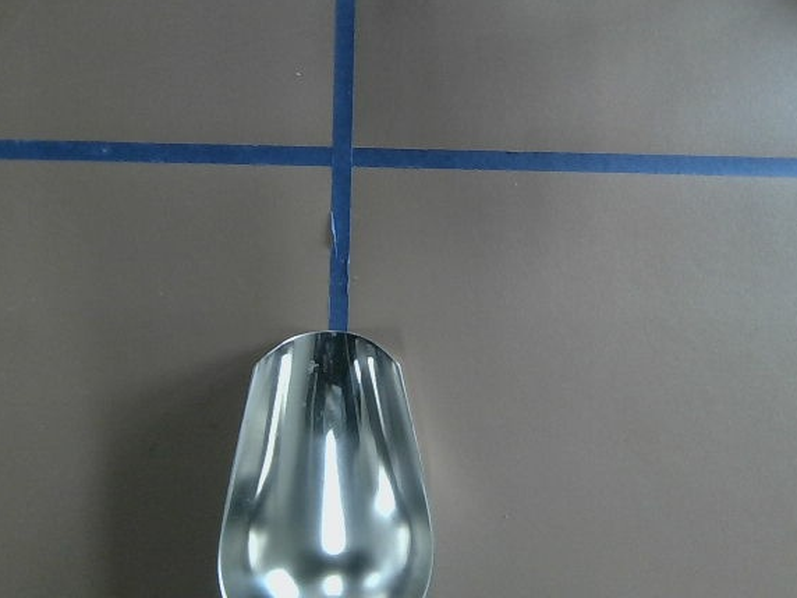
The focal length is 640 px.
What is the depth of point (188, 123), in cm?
32.6
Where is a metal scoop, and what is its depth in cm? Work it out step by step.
Position in the image: (325, 506)
Edge pixels: (234, 464), (420, 464)
Size in the image = 420 - 234 = 186 px
Physical size ≈ 8.8 cm
Depth = focal length · physical size / size in the image = 640 · 8.8 / 186 = 30.3 cm
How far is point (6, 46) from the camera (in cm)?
32.0
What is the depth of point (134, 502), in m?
0.327
